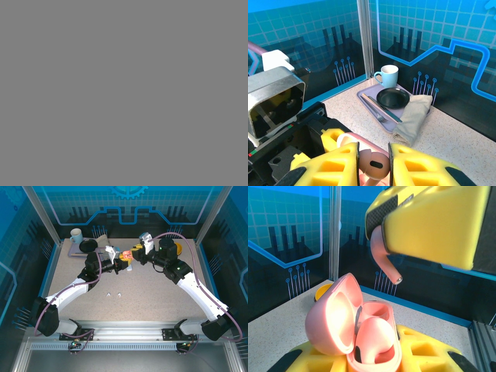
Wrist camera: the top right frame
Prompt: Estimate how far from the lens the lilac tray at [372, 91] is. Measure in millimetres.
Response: Estimated at 763 mm.

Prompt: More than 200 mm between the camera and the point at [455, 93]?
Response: yep

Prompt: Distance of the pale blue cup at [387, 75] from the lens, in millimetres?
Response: 715 mm from the camera.

